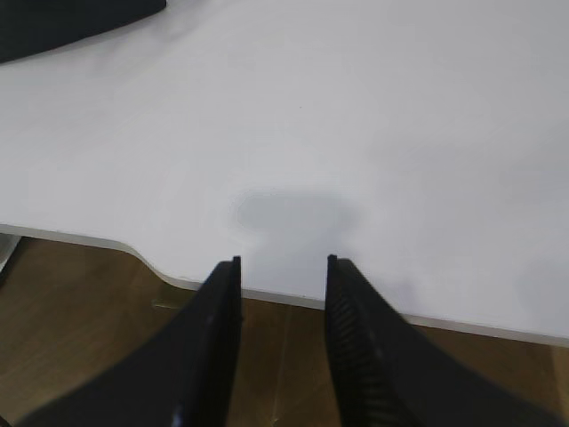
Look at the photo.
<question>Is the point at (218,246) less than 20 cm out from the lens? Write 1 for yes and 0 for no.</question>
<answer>0</answer>
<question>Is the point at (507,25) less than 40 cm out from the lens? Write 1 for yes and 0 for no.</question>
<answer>0</answer>
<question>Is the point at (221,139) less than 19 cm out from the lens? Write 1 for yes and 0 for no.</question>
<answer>0</answer>
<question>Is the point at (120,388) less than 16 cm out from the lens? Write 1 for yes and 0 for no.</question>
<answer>1</answer>
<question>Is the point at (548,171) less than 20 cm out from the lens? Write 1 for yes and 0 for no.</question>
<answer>0</answer>
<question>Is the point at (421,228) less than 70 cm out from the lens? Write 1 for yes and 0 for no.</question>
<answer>1</answer>
